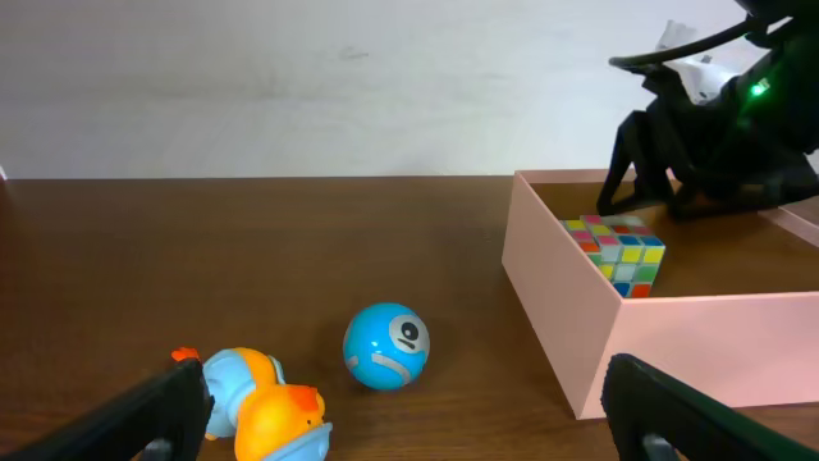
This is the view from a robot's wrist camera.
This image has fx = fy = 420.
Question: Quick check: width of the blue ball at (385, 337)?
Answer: 56 millimeters

